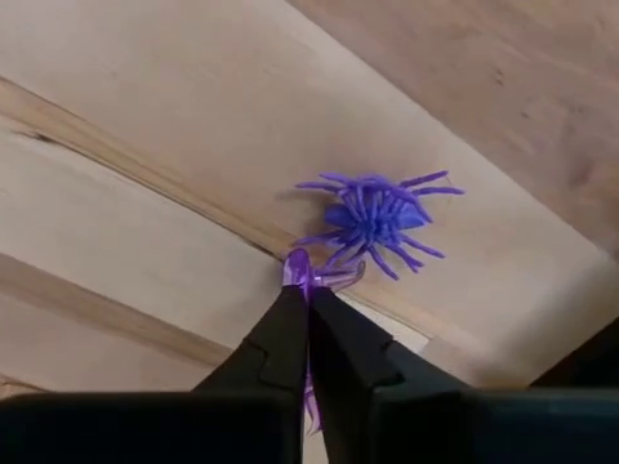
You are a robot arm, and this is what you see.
| the purple plastic spider seen at <382, 210> left-right relation to gripper | right |
